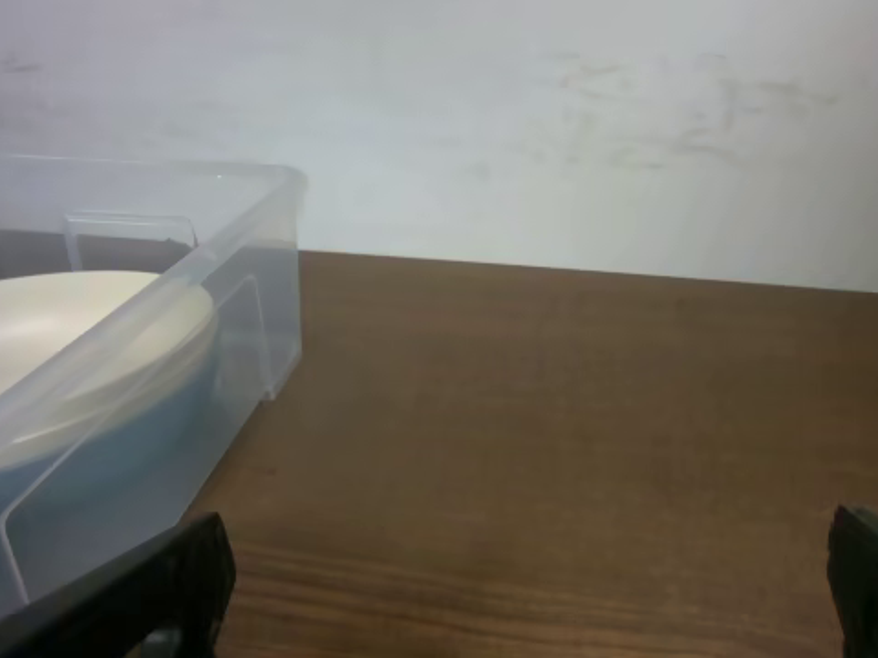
How far must the jaws travel forward to reach the level of the container at (79,457)?
10.9 centimeters

Relative to my gripper, is the container at (79,457) on the left or the right?
left

